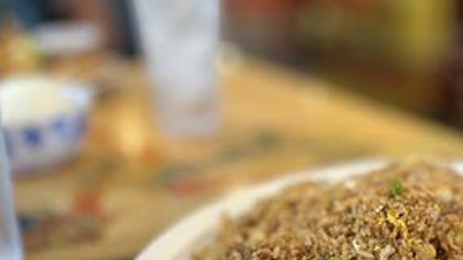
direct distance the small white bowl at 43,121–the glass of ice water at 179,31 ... 144 mm
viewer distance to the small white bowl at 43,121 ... 759 mm
